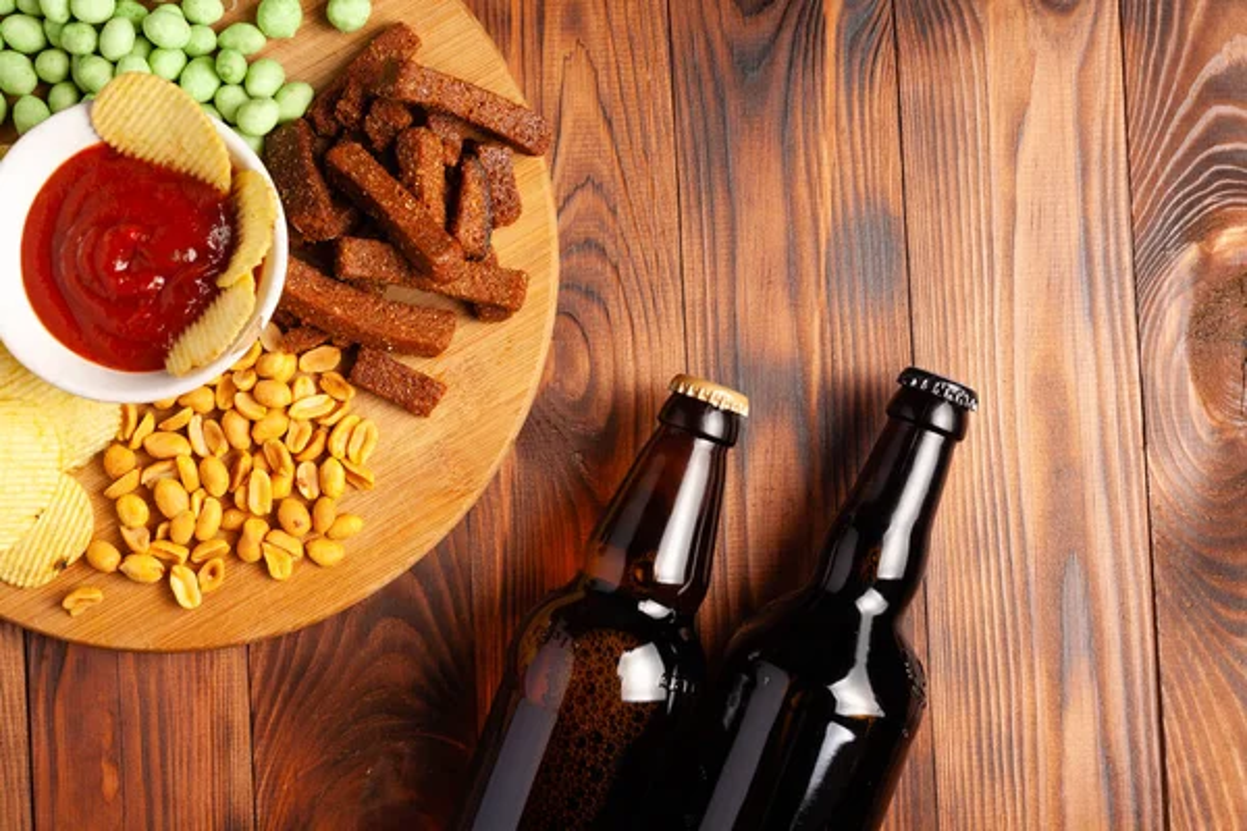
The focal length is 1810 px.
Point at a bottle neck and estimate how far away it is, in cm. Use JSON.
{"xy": [666, 514], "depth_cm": 64.3}
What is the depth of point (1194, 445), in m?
0.737
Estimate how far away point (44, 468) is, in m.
0.659
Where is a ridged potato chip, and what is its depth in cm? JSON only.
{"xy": [161, 127], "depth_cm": 63.0}
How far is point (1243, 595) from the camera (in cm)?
73.4
